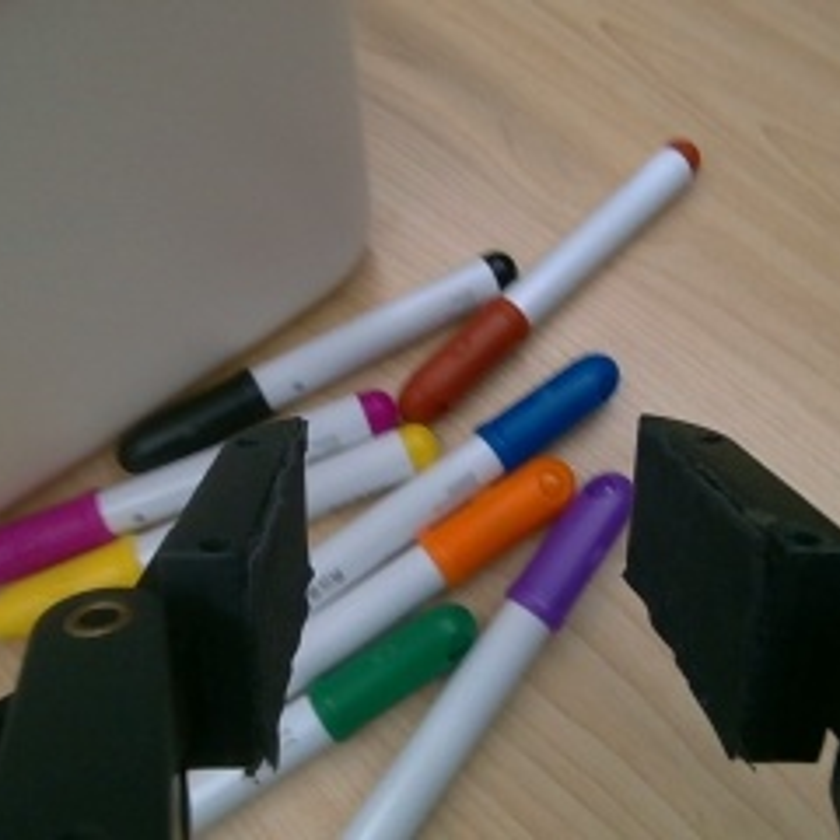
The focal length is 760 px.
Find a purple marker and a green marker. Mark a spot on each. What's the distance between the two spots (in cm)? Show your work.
Purple marker: pixel (568, 558), depth: about 20.3 cm
Green marker: pixel (414, 656), depth: about 19.5 cm
Offset across the image: about 4.8 cm
Depth offset = 20.3 - 19.5 = 0.8 cm
Total distance = sqrt(offset across the image^2 + depth offset^2) = sqrt(4.8^2 + 0.8^2) = 4.9 cm
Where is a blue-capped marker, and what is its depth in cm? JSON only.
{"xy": [512, 439], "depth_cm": 21.6}
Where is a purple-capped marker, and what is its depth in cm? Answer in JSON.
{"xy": [68, 530], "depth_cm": 21.0}
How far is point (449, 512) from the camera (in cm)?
21.4
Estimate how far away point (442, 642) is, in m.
0.197
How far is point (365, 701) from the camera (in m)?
0.192
